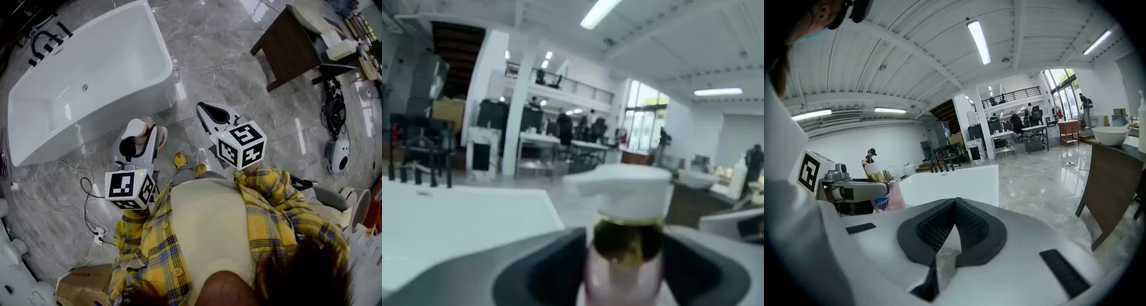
How far does pixel (716, 71) lie from the point of view of this shot (metres)? Tell me briefly.
Answer: The depth of pixel (716, 71) is 2.26m.
How far does pixel (537, 80) lie from the point of view of this shot (metres)? Tell me briefly.
Answer: The depth of pixel (537, 80) is 8.24m.
How far does pixel (695, 113) lie from the point of view of this shot (metres)? Tell me briefly.
Answer: The depth of pixel (695, 113) is 4.49m.
How far does pixel (543, 26) lie from the point of view of this shot (metres)? Tell me briefly.
Answer: The depth of pixel (543, 26) is 2.70m.
How far does pixel (577, 29) lie from the point of view of this shot (metres)? Tell me briefly.
Answer: The depth of pixel (577, 29) is 2.59m.
How far does pixel (657, 124) lie from the point of view of this shot (metres)? Tell me briefly.
Answer: The depth of pixel (657, 124) is 6.06m.
Using depth, how far is pixel (657, 124) from pixel (577, 29) (metres)? Tell me briefly.
Answer: From pixel (657, 124) to pixel (577, 29) it is 5.10m.
